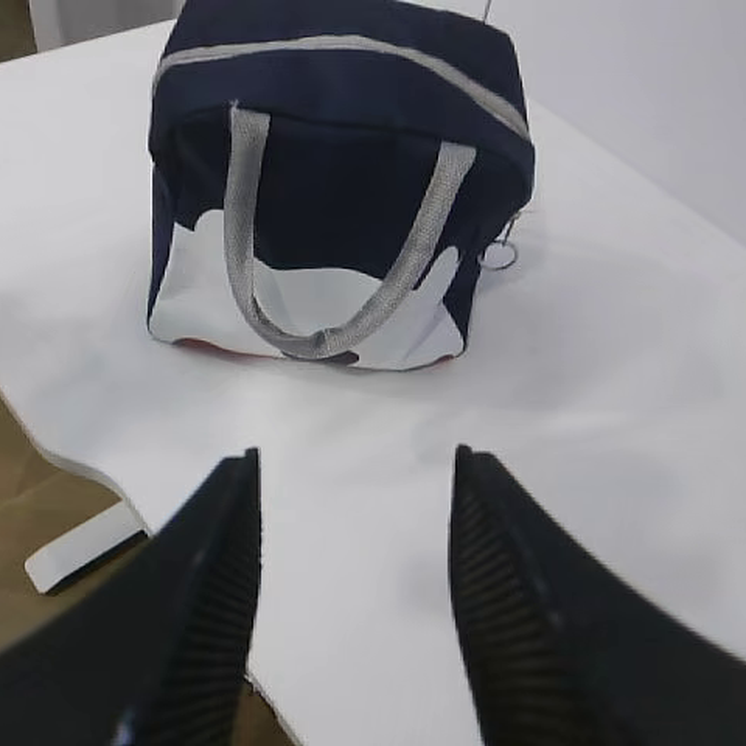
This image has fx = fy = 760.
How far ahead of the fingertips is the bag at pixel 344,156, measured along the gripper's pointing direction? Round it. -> 31 centimeters or so.
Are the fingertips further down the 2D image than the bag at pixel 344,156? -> Yes.
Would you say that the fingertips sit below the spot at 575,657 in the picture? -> No.
